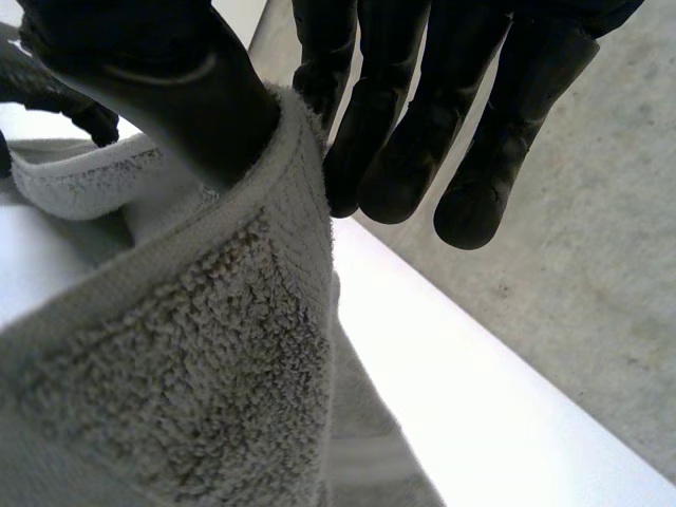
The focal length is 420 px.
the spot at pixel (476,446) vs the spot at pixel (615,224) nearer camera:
The spot at pixel (476,446)
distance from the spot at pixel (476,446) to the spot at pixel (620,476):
23.6 cm
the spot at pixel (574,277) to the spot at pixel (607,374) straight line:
15.4 cm
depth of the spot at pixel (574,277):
64.3 cm
